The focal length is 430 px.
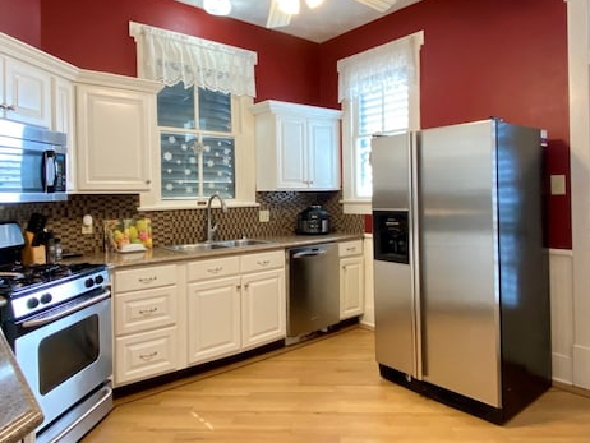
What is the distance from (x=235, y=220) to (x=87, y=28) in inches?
74.1

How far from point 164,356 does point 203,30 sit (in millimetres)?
2658

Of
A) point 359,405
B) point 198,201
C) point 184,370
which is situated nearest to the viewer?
point 359,405

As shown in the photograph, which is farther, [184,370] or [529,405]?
[184,370]

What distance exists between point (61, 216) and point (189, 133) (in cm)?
121

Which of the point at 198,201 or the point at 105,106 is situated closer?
the point at 105,106

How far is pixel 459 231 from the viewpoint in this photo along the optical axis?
7.90 feet

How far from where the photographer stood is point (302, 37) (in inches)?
169

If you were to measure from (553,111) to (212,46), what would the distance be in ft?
8.99

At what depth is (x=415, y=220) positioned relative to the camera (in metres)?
2.60

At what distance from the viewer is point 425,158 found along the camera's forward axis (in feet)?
8.27

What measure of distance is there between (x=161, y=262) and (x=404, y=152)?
1703mm

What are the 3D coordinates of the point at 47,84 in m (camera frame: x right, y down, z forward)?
(-1.47, -0.82, 2.59)

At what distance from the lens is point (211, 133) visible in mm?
3839

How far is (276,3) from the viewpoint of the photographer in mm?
2265

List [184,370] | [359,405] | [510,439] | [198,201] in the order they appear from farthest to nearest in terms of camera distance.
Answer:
[198,201] → [184,370] → [359,405] → [510,439]

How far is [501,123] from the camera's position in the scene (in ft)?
7.42

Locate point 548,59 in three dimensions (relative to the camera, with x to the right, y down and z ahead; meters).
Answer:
(1.69, -1.08, 2.71)

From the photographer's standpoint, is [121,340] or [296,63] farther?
[296,63]

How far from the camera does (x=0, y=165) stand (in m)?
2.22

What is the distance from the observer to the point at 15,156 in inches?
90.7

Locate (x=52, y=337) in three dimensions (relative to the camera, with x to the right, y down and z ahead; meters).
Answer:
(-1.17, 0.56, 2.18)

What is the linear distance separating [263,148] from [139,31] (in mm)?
1374
